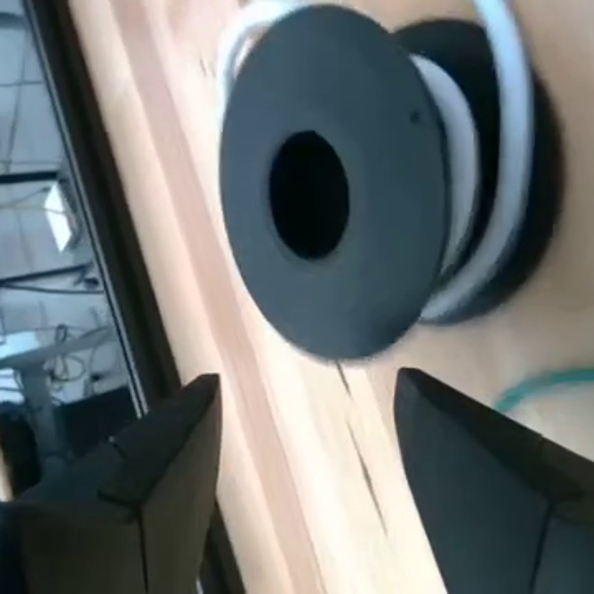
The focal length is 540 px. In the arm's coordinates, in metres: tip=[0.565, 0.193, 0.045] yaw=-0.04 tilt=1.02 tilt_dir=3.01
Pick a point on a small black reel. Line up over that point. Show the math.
Small black reel: at (311, 174)
Where the gripper would land: (448, 357)
Gap right in the picture ≈ -0.014 m
Gap up in the picture ≈ 0.043 m
Picture right, in the arm's axes = (cos(yaw), sin(yaw)) = (cos(-0.04), sin(-0.04)) = (0.999, -0.040)
Picture up, in the arm's axes = (-sin(yaw), cos(yaw)) = (0.040, 0.999)
Move = gap right · picture right + gap up · picture up = -0.014 · (0.999, -0.040) + 0.043 · (0.040, 0.999) = (-0.012, 0.044) m
New position = tip + move = (0.565, 0.193) + (-0.012, 0.044) = (0.553, 0.237) m
Distance to move = √((-0.012)² + 0.044²) = 0.046 m
Lined up before moving (within 0.02 m)? 0.046 ≥ 0.02, so no
